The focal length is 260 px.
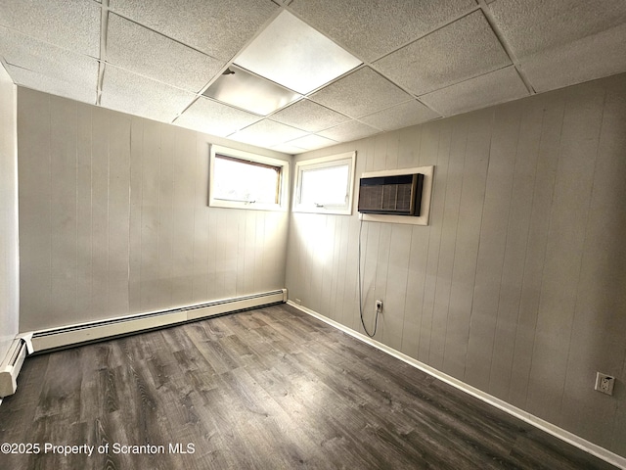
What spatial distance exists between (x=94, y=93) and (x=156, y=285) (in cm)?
198

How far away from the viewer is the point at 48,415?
65.2 inches

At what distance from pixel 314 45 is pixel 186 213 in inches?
95.6

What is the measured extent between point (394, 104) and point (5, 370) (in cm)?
348

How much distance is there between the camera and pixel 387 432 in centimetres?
169

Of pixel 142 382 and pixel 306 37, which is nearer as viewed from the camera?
pixel 306 37

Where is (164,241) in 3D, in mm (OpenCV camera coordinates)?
(-1747, 75, 3021)

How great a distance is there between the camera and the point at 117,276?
2.73 metres

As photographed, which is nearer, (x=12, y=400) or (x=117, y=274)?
(x=12, y=400)

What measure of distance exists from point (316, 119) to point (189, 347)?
2.64m

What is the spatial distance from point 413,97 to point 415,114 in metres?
0.32

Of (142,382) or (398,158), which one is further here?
(398,158)

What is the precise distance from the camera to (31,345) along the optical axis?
2277 millimetres

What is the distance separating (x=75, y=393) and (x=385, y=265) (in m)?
2.81

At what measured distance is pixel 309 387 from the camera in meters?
2.12

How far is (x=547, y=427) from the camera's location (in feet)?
5.85

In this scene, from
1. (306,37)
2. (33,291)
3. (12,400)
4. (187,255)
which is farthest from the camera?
(187,255)

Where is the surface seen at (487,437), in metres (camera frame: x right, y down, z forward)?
(1.16, 1.34, 1.70)

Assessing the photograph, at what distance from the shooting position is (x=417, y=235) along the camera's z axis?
2529mm

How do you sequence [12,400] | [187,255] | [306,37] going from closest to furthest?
[306,37]
[12,400]
[187,255]

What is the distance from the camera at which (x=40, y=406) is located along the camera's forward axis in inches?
67.9

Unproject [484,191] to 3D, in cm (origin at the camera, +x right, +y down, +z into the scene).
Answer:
(141, -36, 210)

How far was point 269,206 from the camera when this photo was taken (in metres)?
3.88
